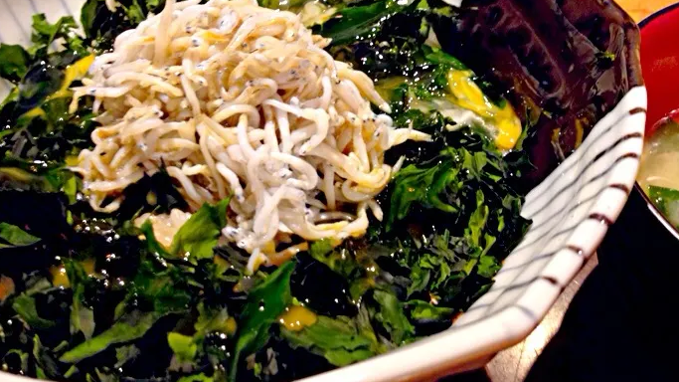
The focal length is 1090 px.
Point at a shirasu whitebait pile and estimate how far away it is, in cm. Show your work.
Position in the image: (240, 124)
Endpoints: (90, 71), (389, 178)
Size in pixels = sqrt((389 - 90)^2 + (178 - 71)^2) = 318 px
Actual size ≈ 8.2 cm
Distance = focal length * actual size / size in pixels = 1090 * 8.2 / 318 = 28.1 cm
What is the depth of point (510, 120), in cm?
31.8
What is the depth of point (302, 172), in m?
0.276
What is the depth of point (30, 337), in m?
0.254
